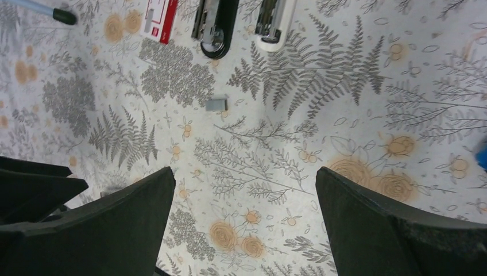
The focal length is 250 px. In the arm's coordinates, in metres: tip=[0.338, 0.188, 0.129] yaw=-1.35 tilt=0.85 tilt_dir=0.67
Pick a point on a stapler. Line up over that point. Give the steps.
Stapler: pixel (274, 19)
Going straight down, the gripper lands at: (298, 143)
Error right in the picture ≈ -0.018 m
Error up in the picture ≈ 0.118 m
Picture right, in the arm's axes = (cos(yaw), sin(yaw)) = (cos(-1.35), sin(-1.35)) = (0.219, -0.976)
Picture up, in the arm's axes = (-sin(yaw), cos(yaw)) = (0.976, 0.219)
Move = error right · picture right + error up · picture up = -0.018 · (0.219, -0.976) + 0.118 · (0.976, 0.219) = (0.111, 0.043) m
New position = tip + move = (0.338, 0.188) + (0.111, 0.043) = (0.449, 0.231) m
Distance to move = √(0.111² + 0.043²) = 0.119 m
Lined up before moving (within 0.02 m)? 0.119 ≥ 0.02, so no
